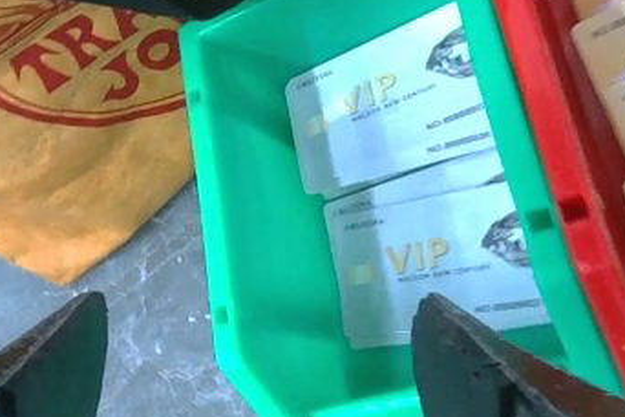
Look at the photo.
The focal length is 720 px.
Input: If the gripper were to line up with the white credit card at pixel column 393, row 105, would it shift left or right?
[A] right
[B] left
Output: [A] right
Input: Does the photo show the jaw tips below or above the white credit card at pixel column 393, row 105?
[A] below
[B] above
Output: [A] below
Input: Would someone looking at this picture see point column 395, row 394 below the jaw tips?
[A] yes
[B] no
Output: [A] yes
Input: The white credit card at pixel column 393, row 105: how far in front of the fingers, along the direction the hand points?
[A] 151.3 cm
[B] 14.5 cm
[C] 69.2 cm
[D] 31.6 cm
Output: [B] 14.5 cm
